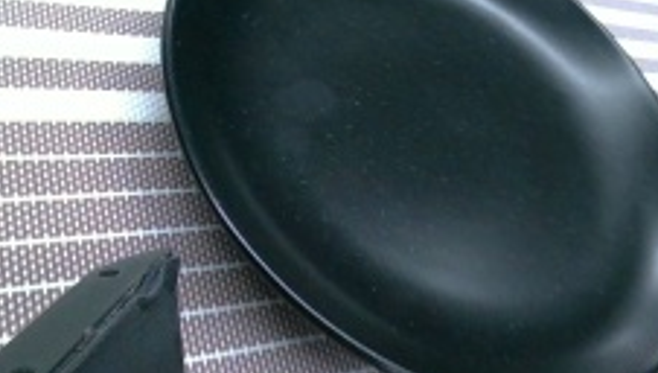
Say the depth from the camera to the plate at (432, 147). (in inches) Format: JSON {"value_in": 9}
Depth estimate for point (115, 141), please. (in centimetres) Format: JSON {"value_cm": 19}
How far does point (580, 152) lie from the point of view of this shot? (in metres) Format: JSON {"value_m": 0.26}
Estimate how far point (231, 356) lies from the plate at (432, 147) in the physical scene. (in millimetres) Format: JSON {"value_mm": 107}
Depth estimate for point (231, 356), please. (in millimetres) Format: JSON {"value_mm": 170}
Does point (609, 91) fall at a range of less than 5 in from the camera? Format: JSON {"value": false}
